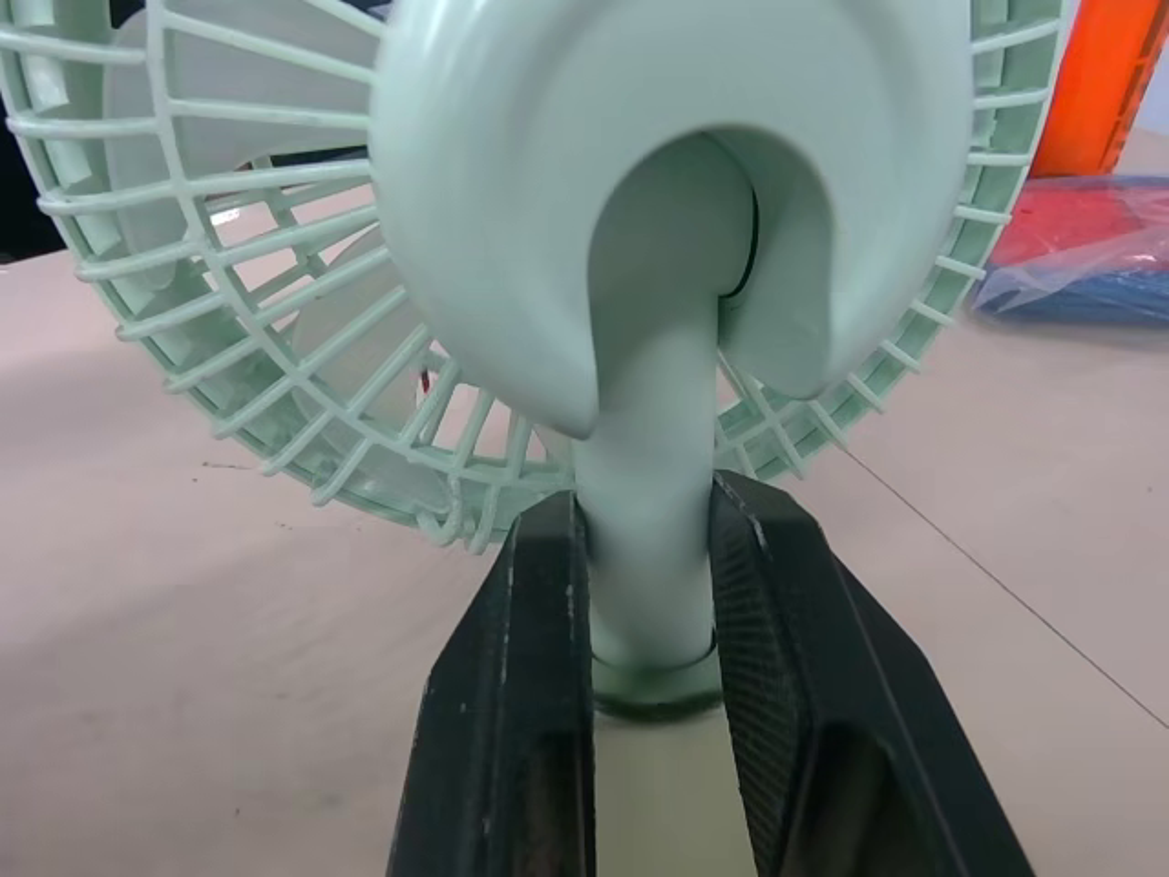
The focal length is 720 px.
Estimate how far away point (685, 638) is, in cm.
9.7
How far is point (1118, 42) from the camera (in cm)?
35.3
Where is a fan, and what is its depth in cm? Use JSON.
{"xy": [830, 150], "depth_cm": 5.8}
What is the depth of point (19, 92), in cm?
7.6
